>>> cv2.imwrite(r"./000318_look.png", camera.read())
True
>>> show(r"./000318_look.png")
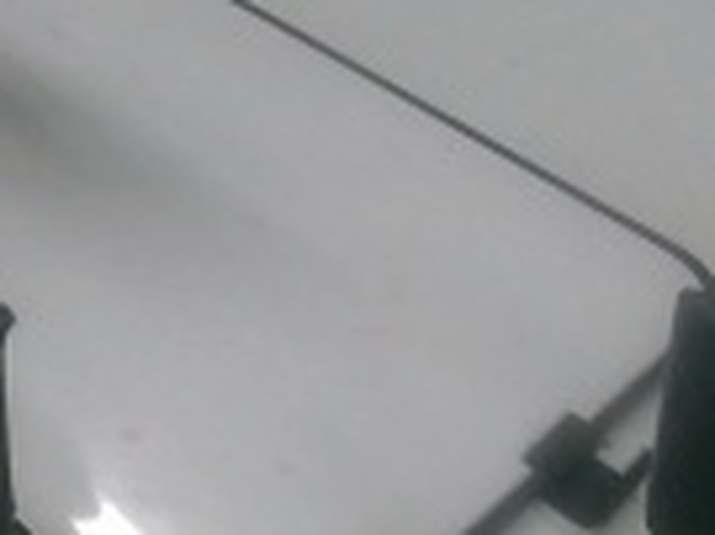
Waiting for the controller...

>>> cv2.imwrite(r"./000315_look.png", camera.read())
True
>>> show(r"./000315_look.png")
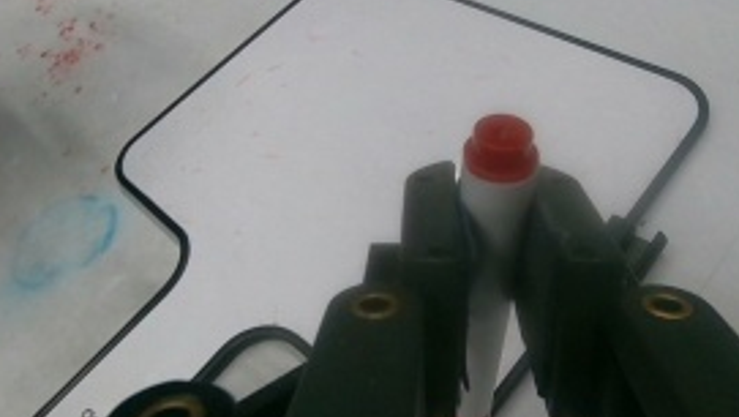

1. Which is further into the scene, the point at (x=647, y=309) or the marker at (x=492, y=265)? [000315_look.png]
marker at (x=492, y=265)
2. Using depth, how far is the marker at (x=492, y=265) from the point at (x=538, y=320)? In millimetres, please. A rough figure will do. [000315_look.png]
15
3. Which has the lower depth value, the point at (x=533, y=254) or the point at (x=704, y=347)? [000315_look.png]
point at (x=704, y=347)
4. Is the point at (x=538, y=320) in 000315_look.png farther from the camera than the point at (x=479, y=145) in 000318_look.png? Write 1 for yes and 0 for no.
0
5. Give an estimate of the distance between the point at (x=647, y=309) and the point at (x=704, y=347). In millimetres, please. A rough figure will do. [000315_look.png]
9
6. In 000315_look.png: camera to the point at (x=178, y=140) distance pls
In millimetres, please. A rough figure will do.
272
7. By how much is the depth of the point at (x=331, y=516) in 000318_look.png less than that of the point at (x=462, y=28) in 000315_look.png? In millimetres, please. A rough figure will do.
63
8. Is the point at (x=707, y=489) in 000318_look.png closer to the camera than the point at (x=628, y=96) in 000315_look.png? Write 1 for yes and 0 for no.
1
